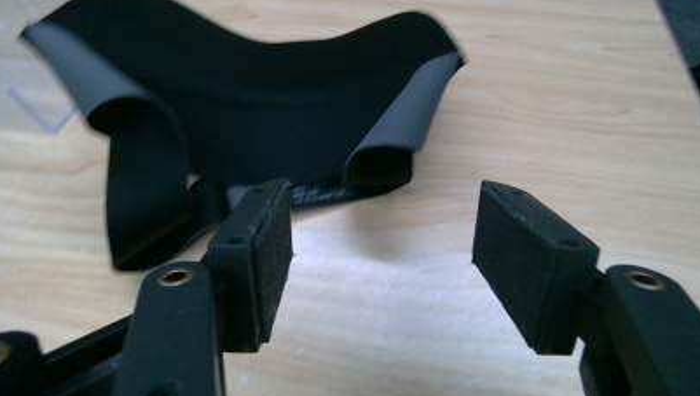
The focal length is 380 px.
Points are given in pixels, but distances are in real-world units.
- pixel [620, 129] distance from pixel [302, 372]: 210 mm
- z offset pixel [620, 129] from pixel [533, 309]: 133 mm
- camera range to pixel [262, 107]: 214 mm
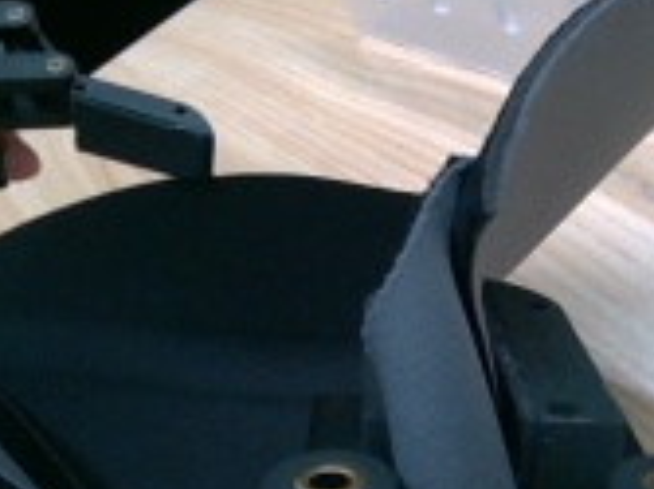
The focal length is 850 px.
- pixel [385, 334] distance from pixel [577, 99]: 45 mm
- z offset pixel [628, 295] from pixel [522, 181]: 128 mm
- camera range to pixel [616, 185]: 273 mm
